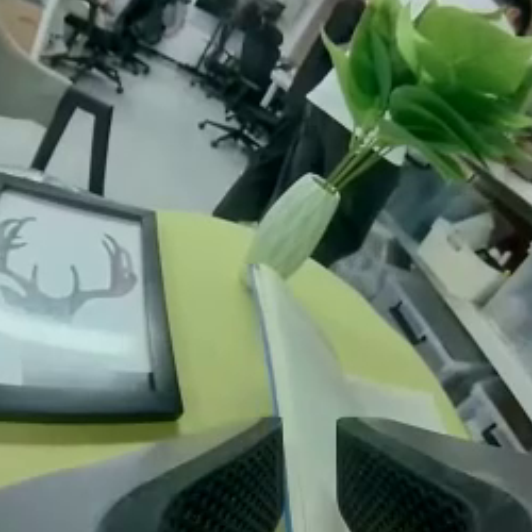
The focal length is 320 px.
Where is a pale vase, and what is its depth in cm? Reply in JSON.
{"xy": [301, 215], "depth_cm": 27.7}
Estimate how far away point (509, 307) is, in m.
0.913
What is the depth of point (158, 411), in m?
0.169
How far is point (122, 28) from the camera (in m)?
1.985
